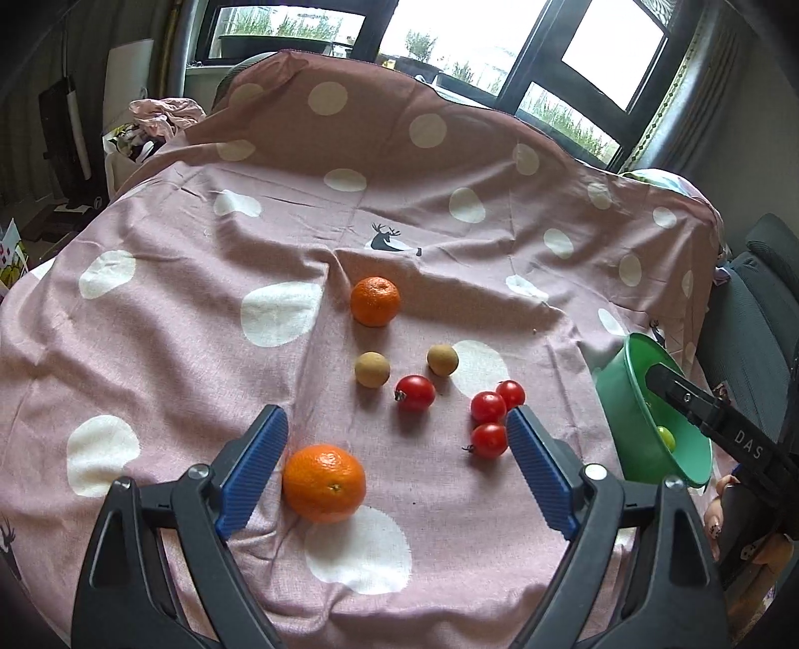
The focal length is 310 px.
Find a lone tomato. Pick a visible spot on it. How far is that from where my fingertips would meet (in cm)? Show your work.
Where the fingertips would meet: at (400, 406), depth ≈ 13.1 cm
Lone tomato: at (415, 393), depth ≈ 21.7 cm
Ahead = object depth − fingertip depth = 21.7 − 13.1 = 8.6 cm
Right of the fingertips ≈ 1.0 cm
Down from the fingertips ≈ 1.3 cm
Total distance = √(ahead² + right² + down²) = √(8.6² + 1.0² + 1.3²) = 8.8 cm
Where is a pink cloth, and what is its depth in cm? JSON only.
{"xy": [200, 325], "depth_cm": 20.2}
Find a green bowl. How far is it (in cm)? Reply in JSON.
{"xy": [644, 415], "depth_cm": 19.5}
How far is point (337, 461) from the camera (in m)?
0.147
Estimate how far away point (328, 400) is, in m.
0.212
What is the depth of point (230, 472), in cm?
7.0
